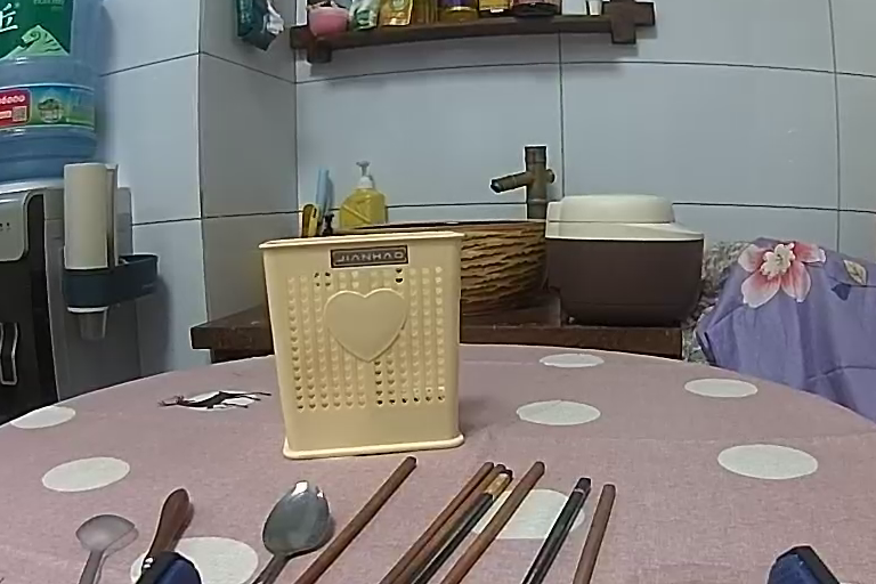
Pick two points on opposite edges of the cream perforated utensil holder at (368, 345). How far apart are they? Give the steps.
Physical span ≈ 12.8 cm
Opposite edges: (275, 350), (458, 335)
Span in the image = √((458 - 275)² + (350 - 335)²) = 184 px
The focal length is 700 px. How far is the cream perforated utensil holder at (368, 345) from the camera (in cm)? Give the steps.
Depth = focal length · physical span / span in the image = 700 · 12.8 / 184 = 48.7 cm
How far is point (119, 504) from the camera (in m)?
0.40
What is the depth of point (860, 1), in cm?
120.0
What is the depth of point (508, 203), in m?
1.43
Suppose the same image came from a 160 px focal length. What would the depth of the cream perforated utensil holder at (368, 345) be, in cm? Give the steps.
Depth = focal length · physical span / span in the image = 160 · 12.8 / 184 = 11.1 cm
